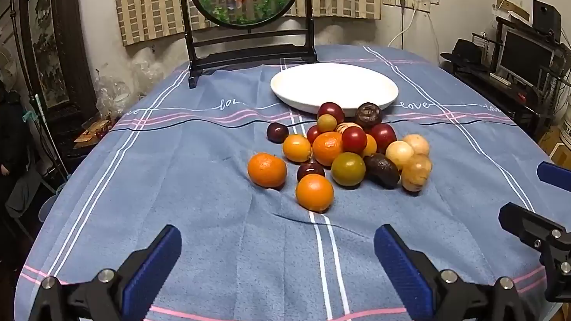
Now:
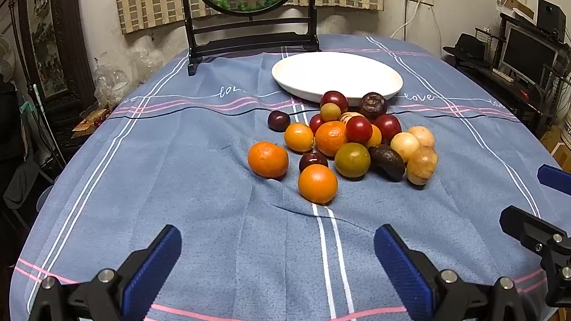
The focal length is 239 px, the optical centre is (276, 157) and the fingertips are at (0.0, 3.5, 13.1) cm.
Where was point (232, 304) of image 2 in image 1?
[233, 307]
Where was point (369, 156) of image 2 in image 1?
[364, 165]
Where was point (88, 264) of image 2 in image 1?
[94, 270]
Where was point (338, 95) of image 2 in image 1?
[334, 107]
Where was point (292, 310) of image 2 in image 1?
[290, 312]
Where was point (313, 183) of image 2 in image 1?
[310, 192]
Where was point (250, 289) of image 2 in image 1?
[251, 292]
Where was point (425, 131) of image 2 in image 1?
[420, 139]
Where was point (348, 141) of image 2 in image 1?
[344, 151]
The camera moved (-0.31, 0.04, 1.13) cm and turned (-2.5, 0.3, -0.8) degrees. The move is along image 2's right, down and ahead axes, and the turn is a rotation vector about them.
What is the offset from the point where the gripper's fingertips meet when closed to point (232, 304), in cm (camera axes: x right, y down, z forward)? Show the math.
Match in image 1: (233, 307)
Lens distortion: too large to triangulate
Depth by eye ~ 15.1 cm
Right of the camera ~ -3.3 cm
Down from the camera ~ 10.9 cm
From the fingertips = (right, down, depth) - fingertips = (-3.3, 10.9, 15.1) - (0.0, 3.5, 13.1) = (-3.3, 7.4, 2.0) cm
Between the fingers? no
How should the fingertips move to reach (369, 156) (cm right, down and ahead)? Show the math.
Match in image 1: (364, 165)
Lens distortion: small
Corrected for the turn = (364, 165) rotated by (2.5, -0.3, 0.8) degrees = (362, 156)
Disparity in x = 362 - 369 = -7 px, too small to triangulate
Depth by eye ~ 24.7 cm
Right of the camera ~ 10.1 cm
Down from the camera ~ -0.1 cm
From the fingertips = (right, down, depth) - fingertips = (10.1, -0.1, 24.7) - (0.0, 3.5, 13.1) = (10.1, -3.6, 11.6) cm
Between the fingers? no
